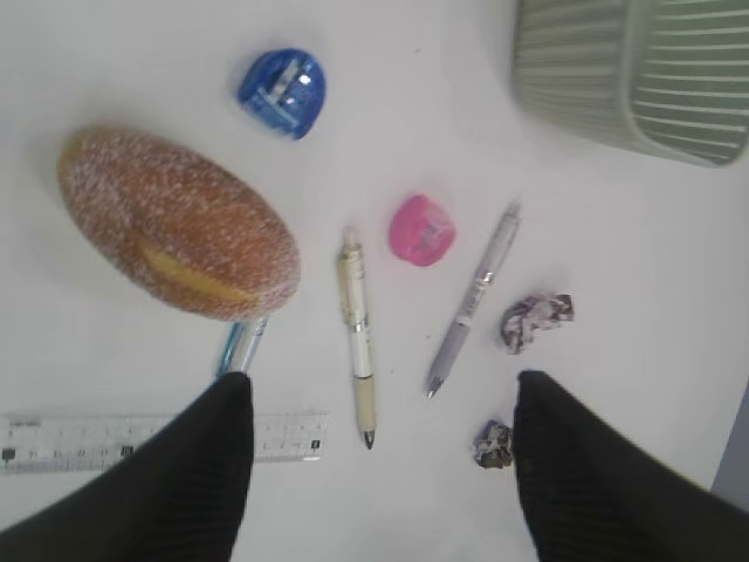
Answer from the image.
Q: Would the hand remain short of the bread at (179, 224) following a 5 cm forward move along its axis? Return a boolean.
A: true
